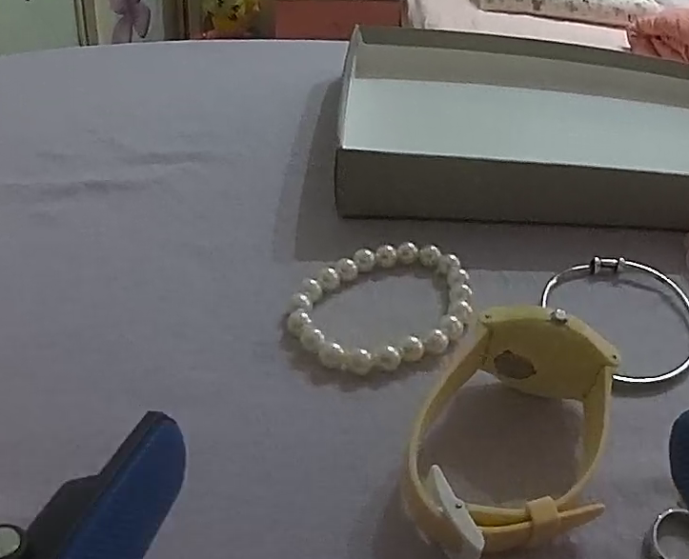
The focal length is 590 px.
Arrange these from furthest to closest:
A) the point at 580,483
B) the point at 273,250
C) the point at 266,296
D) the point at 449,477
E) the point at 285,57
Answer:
the point at 285,57, the point at 273,250, the point at 266,296, the point at 449,477, the point at 580,483

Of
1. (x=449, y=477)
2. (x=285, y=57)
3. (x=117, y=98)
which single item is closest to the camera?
(x=449, y=477)

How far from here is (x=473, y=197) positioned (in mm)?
257

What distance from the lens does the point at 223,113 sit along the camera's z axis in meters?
0.360

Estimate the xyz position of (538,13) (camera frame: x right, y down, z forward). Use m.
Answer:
(0.601, -0.851, 1.655)

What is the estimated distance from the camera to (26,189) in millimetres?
292

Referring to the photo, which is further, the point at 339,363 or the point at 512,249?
the point at 512,249

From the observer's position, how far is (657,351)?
0.202 m

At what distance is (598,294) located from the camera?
22.8cm

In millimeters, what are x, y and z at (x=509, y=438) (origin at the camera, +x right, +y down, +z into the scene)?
(51, 51, 176)

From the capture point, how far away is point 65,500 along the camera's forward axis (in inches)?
3.16

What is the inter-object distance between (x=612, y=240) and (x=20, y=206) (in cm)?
30.4

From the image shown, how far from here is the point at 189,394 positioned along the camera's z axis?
0.625ft

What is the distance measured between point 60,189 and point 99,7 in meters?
1.403

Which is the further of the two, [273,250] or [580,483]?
[273,250]

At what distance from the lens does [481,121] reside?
0.354 m

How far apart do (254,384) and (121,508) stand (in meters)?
0.109

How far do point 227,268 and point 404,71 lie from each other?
238mm

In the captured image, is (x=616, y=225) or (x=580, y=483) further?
(x=616, y=225)

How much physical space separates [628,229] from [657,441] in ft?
0.420

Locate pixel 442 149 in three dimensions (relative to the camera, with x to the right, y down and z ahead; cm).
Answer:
(5.5, -7.3, 32.1)

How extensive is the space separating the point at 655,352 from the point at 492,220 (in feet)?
0.329

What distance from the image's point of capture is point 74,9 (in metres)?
1.299
